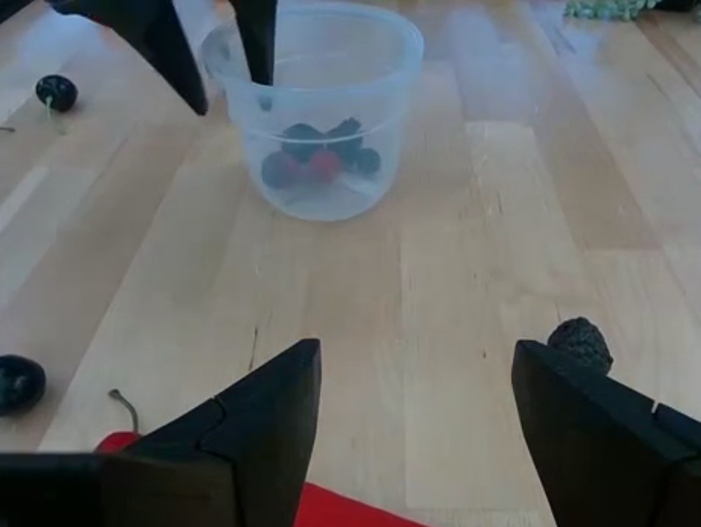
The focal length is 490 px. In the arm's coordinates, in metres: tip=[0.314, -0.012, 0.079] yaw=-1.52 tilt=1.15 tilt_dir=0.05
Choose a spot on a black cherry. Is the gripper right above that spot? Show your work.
Black cherry: at (3, 384)
Spot straight below the gripper: (403, 512)
Error right in the picture ~ -0.148 m
Error up in the picture ~ 0.037 m
Picture right, in the arm's axes = (cos(yaw), sin(yaw)) = (cos(-1.52), sin(-1.52)) = (0.051, -0.999)
Picture up, in the arm's axes = (-sin(yaw), cos(yaw)) = (0.999, 0.051)
Move = error right * picture right + error up * picture up = -0.148 * (0.051, -0.999) + 0.037 * (0.999, 0.051) = (0.029, 0.150) m
Goal = tip + move = (0.314, -0.012) + (0.029, 0.150) = (0.343, 0.138) m
Length of the move = sqrt(0.029**2 + 0.150**2) = 0.153 m
Lined up (within 0.02 m)? 0.153 >= 0.02, so no
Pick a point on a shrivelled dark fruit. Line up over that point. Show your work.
Shrivelled dark fruit: at (580, 342)
Spot straight below the gripper: (403, 512)
Error right in the picture ~ 0.074 m
Error up in the picture ~ 0.060 m
Picture right, in the arm's axes = (cos(yaw), sin(yaw)) = (cos(-1.52), sin(-1.52)) = (0.051, -0.999)
Picture up, in the arm's axes = (-sin(yaw), cos(yaw)) = (0.999, 0.051)
Move = error right * picture right + error up * picture up = 0.074 * (0.051, -0.999) + 0.060 * (0.999, 0.051) = (0.064, -0.071) m
Goal = tip + move = (0.314, -0.012) + (0.064, -0.071) = (0.378, -0.083) m
Length of the move = sqrt(0.064**2 + (-0.071)**2) = 0.096 m
Already lined up (within 0.02 m)? 0.096 >= 0.02, so no
